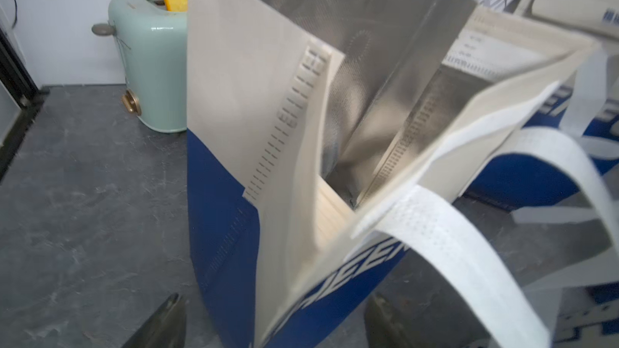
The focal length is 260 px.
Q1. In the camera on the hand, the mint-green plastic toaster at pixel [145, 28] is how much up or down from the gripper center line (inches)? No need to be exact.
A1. Go 3 inches up.

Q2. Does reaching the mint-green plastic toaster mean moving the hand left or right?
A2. Left!

